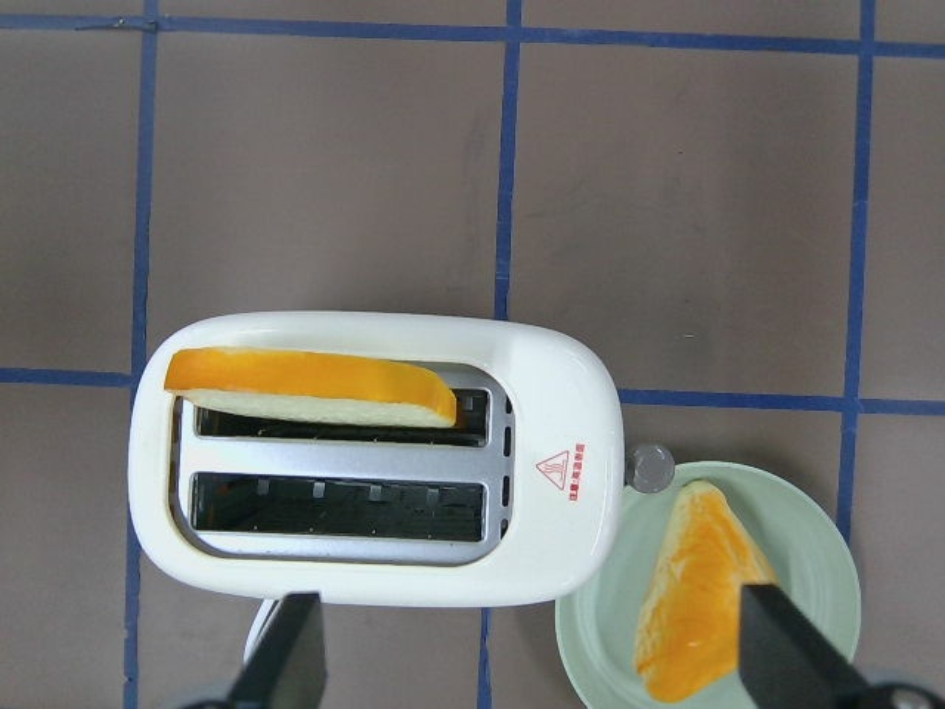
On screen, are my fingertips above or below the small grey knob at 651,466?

below

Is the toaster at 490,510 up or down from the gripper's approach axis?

down

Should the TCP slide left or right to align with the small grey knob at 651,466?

right

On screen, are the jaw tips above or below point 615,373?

below

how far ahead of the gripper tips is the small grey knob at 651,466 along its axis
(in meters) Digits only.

0.166

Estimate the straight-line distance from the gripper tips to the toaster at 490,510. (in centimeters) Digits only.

14.5

